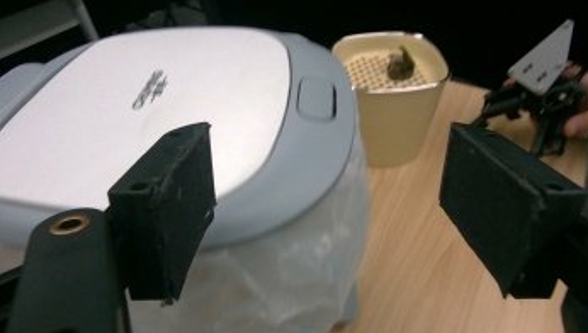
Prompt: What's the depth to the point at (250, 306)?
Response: 17.2 cm

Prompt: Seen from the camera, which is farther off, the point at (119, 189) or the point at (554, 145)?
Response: the point at (554, 145)

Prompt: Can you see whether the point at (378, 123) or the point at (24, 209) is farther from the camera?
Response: the point at (378, 123)

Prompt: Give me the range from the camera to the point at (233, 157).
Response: 17.2 cm

